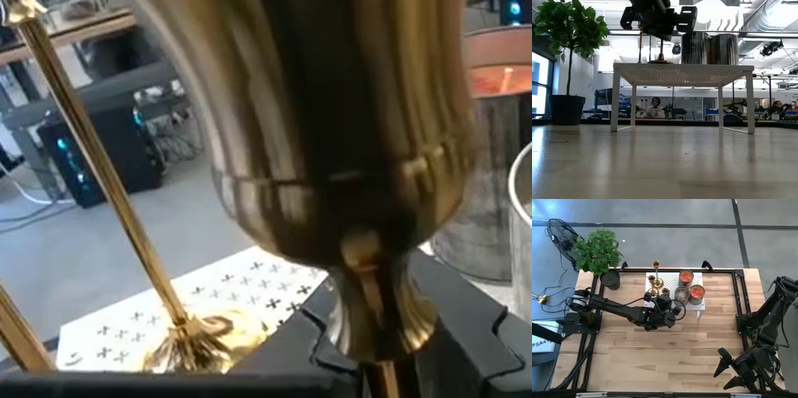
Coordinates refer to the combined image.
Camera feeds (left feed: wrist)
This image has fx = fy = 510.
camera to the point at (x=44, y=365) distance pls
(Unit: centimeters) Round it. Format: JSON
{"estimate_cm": 12}

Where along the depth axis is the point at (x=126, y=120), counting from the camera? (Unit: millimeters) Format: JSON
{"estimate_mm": 2681}

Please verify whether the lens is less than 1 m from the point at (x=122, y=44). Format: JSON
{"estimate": false}

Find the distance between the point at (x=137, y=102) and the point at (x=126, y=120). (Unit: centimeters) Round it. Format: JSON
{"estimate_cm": 12}

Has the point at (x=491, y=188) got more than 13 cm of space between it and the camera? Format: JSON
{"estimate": true}

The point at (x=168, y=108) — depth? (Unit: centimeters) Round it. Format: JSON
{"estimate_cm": 307}

